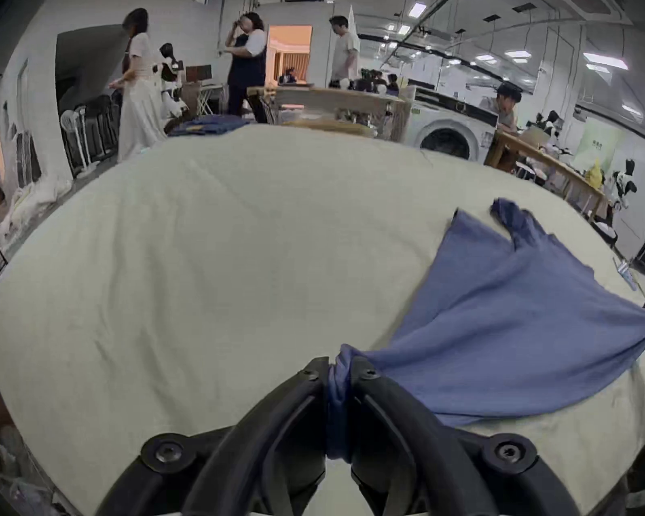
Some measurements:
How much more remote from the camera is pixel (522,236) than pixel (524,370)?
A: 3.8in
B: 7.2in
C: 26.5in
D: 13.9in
B
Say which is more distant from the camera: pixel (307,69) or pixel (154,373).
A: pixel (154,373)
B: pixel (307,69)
B
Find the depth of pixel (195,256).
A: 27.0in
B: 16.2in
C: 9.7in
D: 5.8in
C
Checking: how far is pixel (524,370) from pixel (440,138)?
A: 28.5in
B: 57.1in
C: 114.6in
B
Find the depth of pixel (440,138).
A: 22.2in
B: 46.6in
B
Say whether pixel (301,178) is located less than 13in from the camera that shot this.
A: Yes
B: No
B
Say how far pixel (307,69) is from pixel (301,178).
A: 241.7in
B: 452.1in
A
